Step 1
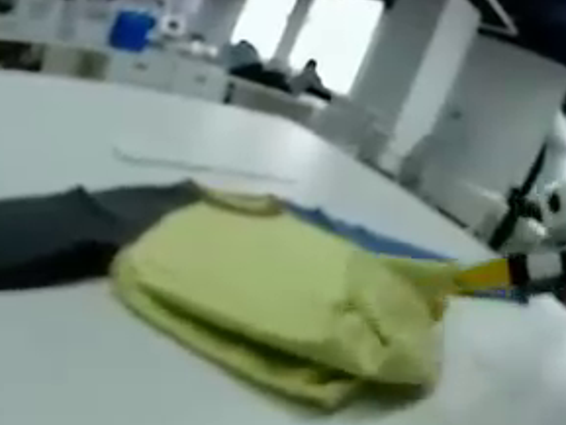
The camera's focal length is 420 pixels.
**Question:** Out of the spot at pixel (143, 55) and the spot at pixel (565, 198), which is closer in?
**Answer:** the spot at pixel (565, 198)

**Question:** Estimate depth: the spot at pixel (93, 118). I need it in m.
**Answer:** around 0.647 metres

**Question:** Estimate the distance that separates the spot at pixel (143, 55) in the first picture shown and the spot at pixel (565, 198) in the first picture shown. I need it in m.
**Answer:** around 2.366 metres

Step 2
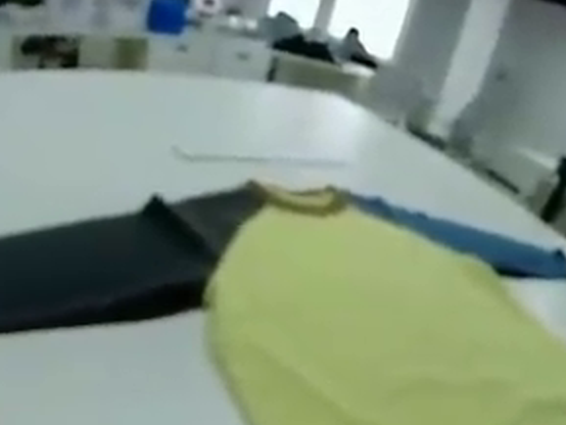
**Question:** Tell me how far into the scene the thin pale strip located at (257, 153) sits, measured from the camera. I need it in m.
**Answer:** around 0.606 metres

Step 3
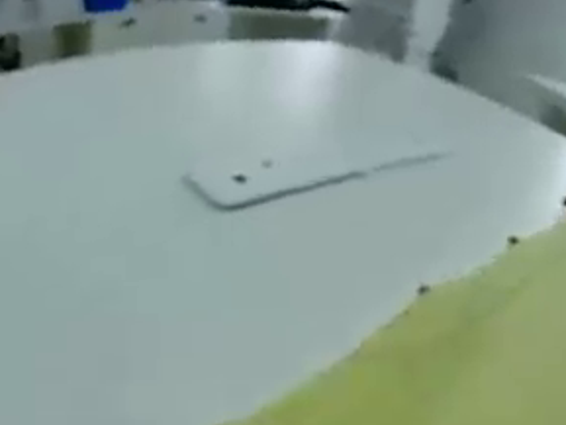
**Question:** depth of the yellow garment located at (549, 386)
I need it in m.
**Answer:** around 0.156 metres

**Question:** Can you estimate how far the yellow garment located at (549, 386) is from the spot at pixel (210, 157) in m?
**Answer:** around 0.273 metres

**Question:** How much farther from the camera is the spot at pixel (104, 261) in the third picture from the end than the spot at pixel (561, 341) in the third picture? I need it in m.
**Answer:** 0.098 metres

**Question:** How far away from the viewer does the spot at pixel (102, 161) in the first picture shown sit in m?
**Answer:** around 0.478 metres

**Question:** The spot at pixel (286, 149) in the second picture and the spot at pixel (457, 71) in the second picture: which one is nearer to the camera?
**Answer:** the spot at pixel (286, 149) in the second picture

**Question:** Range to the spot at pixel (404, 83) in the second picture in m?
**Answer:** around 2.696 metres

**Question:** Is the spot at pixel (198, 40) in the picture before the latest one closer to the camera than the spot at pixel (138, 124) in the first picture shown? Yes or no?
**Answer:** no

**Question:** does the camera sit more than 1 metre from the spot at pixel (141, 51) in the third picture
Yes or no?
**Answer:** no

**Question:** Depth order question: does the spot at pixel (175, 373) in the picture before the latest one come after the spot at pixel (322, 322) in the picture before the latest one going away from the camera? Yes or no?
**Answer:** no

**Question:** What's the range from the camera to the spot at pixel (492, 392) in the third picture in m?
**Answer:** around 0.151 metres

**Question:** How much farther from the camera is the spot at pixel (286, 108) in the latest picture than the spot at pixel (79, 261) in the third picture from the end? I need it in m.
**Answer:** 0.181 metres

